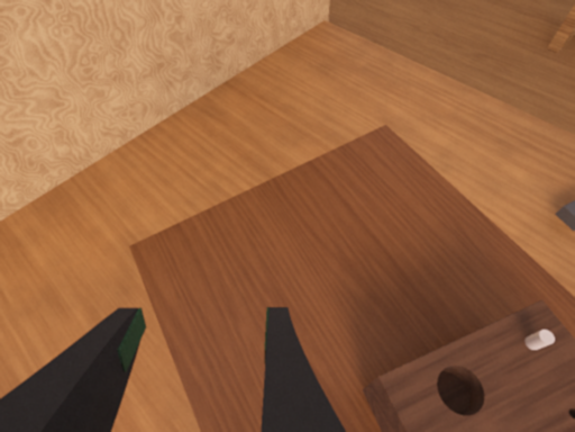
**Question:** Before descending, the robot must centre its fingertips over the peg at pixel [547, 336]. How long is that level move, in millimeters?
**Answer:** 212 mm

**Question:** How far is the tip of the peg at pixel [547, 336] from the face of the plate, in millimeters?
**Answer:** 19 mm

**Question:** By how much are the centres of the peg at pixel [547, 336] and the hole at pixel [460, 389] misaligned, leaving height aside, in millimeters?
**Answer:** 69 mm

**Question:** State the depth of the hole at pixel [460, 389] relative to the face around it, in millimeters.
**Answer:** 25 mm

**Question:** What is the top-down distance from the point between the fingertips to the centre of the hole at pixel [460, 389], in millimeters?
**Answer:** 149 mm

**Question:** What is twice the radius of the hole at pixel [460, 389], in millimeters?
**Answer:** 32 mm

